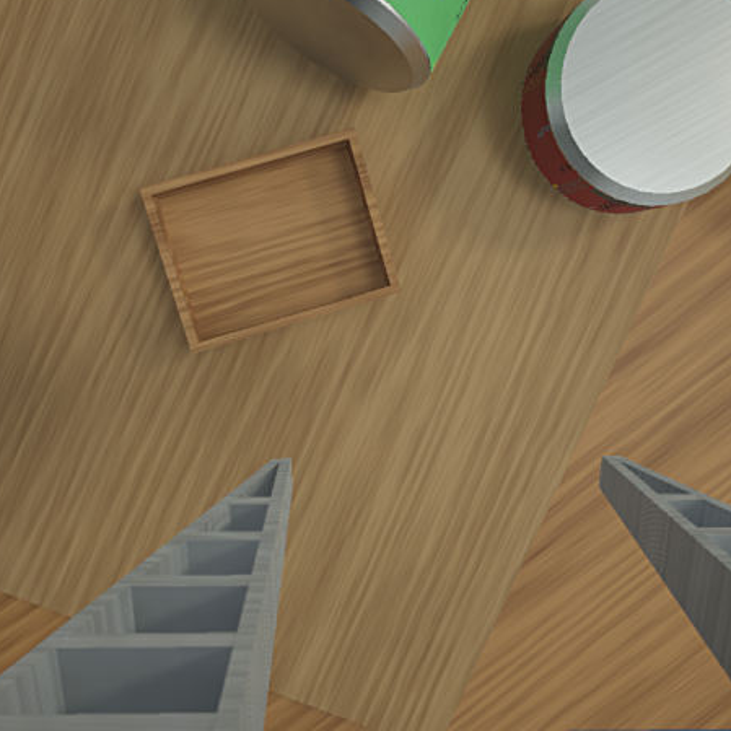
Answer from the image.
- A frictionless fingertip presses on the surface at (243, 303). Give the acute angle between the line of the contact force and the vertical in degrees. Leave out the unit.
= 0
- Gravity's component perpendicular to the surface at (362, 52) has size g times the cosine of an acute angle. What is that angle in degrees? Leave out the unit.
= 90
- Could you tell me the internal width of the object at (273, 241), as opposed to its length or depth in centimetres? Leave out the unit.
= 5.8
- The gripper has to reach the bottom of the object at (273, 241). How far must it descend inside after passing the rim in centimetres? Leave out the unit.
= 1.3
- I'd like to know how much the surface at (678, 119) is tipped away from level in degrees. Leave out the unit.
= 0
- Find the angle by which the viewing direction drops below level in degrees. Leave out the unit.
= 81
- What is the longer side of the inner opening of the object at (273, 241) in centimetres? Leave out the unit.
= 7.8
